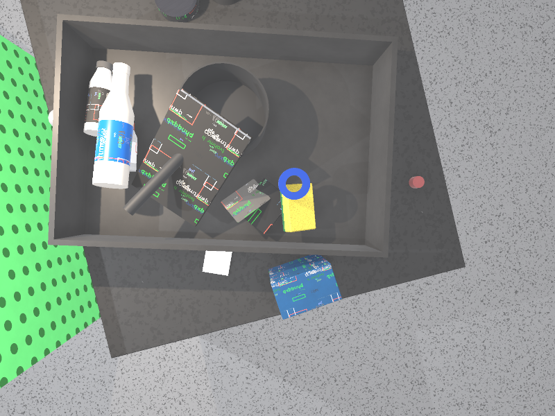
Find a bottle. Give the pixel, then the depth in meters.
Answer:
(97, 96), 0.722 meters

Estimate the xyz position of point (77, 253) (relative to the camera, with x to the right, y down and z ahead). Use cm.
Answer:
(-66.1, 15.0, 124.6)

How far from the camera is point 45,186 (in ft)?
3.79

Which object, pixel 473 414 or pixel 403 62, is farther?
pixel 473 414

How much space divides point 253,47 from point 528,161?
147.8cm

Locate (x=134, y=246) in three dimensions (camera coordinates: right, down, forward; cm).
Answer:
(-25.1, 6.8, 66.1)

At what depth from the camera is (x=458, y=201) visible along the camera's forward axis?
1.64m

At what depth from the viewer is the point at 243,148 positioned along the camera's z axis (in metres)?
0.66

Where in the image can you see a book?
(200, 152)

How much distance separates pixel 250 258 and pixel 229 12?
515 mm

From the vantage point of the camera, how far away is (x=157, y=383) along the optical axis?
1.58m

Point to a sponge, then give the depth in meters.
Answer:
(297, 211), 0.735 meters

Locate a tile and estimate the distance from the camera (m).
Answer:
[217,262], 0.786 m

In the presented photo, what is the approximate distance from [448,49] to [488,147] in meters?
0.46

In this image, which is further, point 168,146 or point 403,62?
point 403,62

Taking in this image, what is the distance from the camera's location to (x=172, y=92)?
2.552 feet

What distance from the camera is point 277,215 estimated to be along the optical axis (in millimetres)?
761

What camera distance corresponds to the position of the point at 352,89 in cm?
79.6

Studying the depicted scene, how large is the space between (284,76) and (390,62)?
0.22m

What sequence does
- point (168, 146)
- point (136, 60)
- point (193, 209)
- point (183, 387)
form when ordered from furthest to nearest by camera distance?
1. point (183, 387)
2. point (136, 60)
3. point (193, 209)
4. point (168, 146)

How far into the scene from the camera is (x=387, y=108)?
2.274 ft
